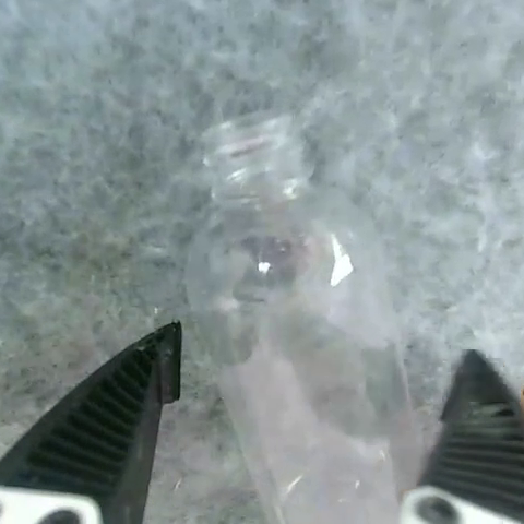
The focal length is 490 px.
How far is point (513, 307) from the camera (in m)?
0.153
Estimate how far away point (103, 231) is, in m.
0.124
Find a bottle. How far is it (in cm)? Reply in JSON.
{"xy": [287, 288], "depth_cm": 12.3}
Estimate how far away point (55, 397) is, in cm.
13.5
